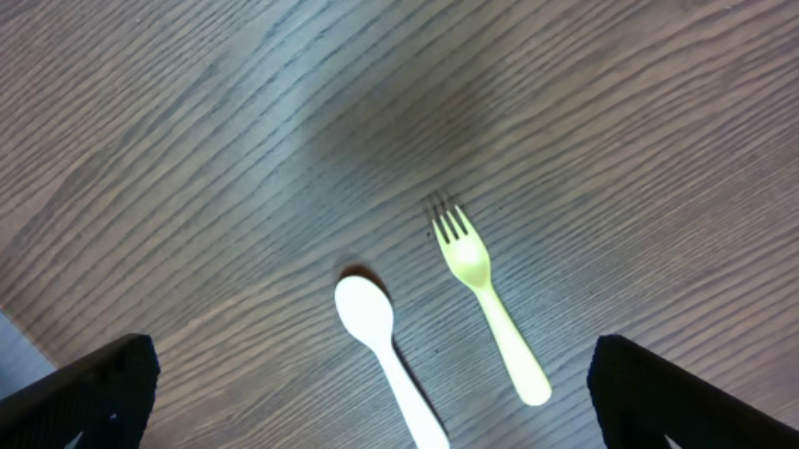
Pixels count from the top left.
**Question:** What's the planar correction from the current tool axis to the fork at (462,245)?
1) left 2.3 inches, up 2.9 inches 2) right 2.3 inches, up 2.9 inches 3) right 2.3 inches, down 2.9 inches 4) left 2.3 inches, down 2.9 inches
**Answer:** 3) right 2.3 inches, down 2.9 inches

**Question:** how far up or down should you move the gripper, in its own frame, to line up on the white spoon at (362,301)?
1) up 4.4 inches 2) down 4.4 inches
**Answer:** 2) down 4.4 inches

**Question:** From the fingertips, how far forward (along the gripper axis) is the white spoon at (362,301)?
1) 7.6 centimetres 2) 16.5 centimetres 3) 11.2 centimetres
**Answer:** 2) 16.5 centimetres

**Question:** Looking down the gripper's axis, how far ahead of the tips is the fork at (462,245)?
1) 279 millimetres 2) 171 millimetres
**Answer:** 2) 171 millimetres

